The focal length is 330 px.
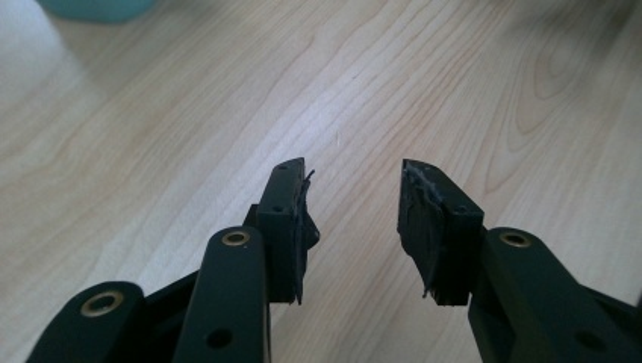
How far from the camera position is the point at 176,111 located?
0.17m

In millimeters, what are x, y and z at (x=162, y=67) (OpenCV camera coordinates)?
(-84, -61, 173)

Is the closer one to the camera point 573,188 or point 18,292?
point 18,292

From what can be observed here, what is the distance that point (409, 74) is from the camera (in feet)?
0.63

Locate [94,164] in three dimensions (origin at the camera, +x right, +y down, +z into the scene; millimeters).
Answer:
(-106, -8, 152)

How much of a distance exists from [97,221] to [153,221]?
0.93 inches

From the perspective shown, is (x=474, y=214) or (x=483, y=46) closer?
(x=474, y=214)

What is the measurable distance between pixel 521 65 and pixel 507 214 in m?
0.10

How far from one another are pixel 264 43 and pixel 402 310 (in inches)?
6.21

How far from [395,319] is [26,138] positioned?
0.623 feet

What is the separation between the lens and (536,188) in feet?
0.58

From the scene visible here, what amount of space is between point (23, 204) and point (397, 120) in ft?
0.59

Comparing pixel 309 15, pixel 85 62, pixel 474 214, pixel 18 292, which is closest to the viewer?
pixel 474 214

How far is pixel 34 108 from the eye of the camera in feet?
0.51

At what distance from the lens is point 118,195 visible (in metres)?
0.15

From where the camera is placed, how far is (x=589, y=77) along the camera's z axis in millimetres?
209

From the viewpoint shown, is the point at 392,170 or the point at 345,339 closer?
the point at 345,339

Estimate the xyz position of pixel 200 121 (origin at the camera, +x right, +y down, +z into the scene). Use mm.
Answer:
(-61, -30, 165)

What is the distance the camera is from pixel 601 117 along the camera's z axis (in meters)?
0.20

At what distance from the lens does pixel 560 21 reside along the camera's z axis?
22.1 centimetres

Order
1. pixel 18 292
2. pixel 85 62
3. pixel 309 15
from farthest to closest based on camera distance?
pixel 309 15 → pixel 85 62 → pixel 18 292

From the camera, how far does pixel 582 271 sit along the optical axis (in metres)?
0.17

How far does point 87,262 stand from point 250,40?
0.450 feet
